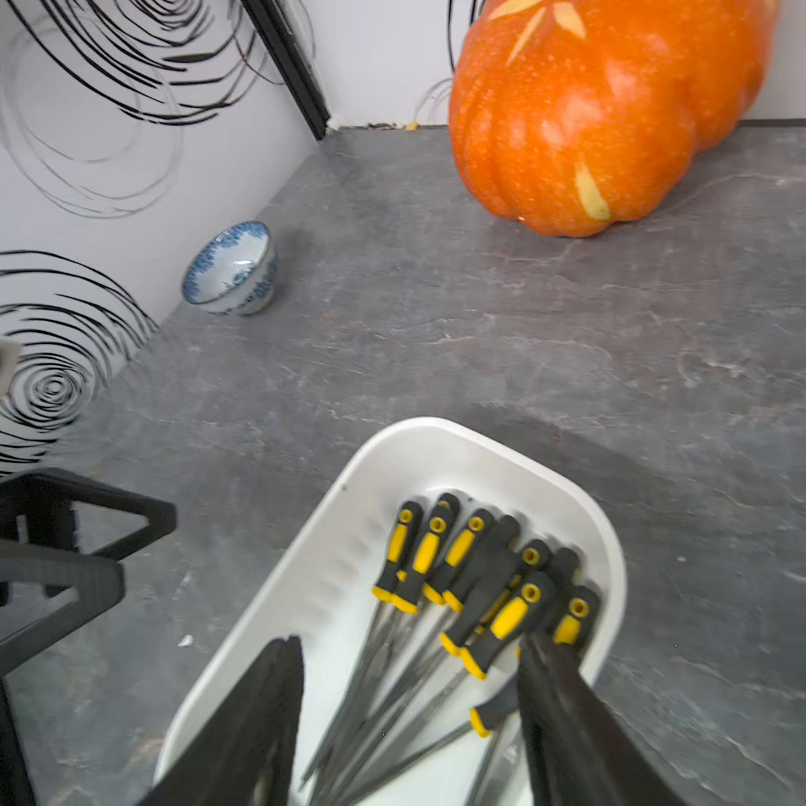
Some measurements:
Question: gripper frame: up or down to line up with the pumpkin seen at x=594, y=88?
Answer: up

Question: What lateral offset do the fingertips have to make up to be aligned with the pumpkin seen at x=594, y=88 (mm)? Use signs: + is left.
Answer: -113

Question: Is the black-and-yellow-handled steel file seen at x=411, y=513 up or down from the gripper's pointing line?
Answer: down

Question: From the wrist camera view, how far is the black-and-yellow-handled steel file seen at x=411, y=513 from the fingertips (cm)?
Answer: 20.9

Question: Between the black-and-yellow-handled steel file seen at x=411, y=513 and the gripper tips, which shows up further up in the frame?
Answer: the black-and-yellow-handled steel file seen at x=411, y=513

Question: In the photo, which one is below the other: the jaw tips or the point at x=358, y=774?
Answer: the point at x=358, y=774

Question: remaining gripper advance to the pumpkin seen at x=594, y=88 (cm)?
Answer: 27.2

